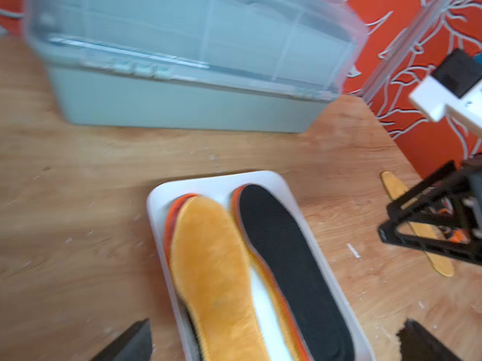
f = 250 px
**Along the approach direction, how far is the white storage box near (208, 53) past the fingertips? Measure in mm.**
264

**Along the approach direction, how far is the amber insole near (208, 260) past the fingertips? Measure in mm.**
136

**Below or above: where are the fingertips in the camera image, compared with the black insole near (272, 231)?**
Below.

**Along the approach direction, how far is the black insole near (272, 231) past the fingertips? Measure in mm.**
201

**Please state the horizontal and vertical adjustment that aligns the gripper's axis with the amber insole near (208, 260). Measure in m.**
left by 0.066 / down by 0.087

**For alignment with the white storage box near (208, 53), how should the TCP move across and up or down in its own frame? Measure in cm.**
left by 7.4 / up by 9.2

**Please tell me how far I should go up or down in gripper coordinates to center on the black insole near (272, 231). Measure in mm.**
down by 99

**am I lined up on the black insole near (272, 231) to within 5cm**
No.

